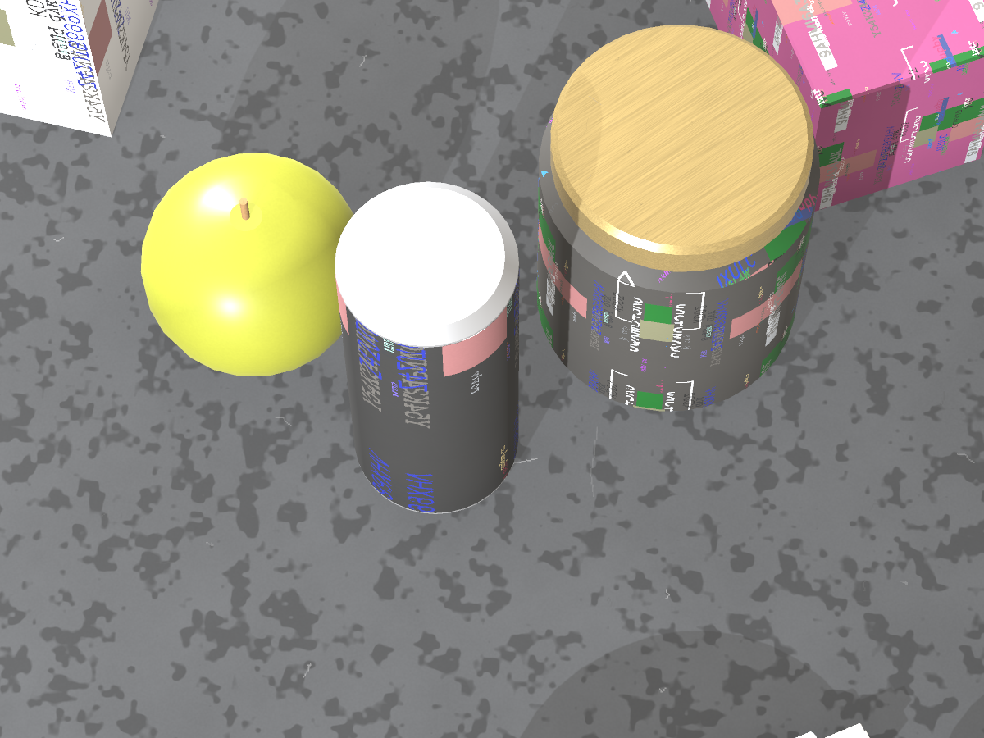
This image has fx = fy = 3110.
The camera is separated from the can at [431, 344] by 884 mm.
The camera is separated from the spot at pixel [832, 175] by 1027 mm.
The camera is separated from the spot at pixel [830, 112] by 986 mm.
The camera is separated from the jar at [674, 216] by 920 mm.
